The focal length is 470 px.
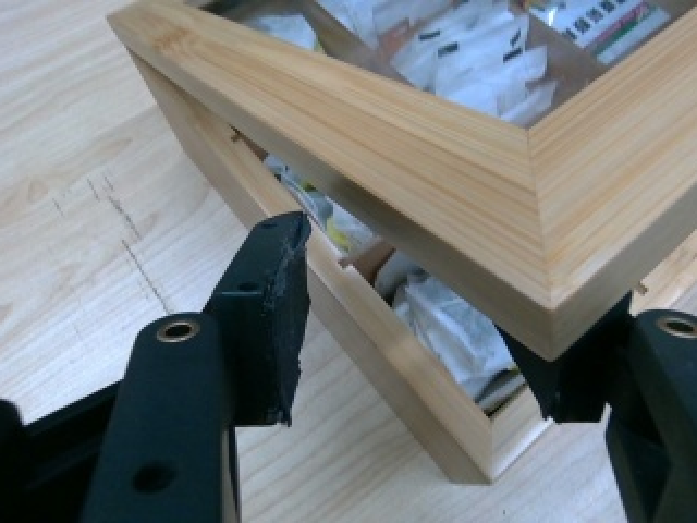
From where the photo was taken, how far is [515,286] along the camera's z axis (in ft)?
0.213

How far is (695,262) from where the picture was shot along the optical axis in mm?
152

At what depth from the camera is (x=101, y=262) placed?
25.0 cm

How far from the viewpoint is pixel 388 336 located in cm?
14.8

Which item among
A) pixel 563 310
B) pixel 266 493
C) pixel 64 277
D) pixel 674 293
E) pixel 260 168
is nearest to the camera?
pixel 563 310

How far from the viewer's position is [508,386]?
156 millimetres

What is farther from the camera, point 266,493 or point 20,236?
point 20,236

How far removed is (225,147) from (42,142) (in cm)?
17.1

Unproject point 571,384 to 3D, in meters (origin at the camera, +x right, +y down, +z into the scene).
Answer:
(0.039, 0.022, 0.081)

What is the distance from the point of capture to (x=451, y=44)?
19.9cm

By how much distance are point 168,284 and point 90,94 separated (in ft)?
0.486

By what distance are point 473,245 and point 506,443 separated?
87mm

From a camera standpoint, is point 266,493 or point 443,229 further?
point 266,493

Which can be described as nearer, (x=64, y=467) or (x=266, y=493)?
(x=64, y=467)

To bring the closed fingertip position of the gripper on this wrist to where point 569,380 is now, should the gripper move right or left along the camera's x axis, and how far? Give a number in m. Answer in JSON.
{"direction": "right", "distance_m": 0.023}

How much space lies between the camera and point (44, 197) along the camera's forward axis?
0.885 feet

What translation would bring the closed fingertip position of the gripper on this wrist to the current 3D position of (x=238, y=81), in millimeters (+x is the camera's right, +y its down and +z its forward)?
(-45, -51, 20)

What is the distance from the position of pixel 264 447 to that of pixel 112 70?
0.256 meters

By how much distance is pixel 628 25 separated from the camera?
0.213 meters

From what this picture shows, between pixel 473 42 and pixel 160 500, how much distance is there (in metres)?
0.206

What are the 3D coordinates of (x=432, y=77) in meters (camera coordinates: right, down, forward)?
(0.036, -0.078, 0.199)

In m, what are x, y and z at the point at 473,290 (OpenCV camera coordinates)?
(0.020, 0.005, 0.076)

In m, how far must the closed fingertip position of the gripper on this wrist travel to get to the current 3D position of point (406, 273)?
0.068

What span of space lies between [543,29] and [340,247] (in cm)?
13.4

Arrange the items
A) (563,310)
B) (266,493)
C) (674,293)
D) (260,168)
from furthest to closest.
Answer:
(266,493)
(260,168)
(674,293)
(563,310)

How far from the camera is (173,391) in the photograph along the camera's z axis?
0.208ft

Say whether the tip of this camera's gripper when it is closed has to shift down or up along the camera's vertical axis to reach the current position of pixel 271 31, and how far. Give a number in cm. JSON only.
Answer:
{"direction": "up", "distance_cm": 10.9}
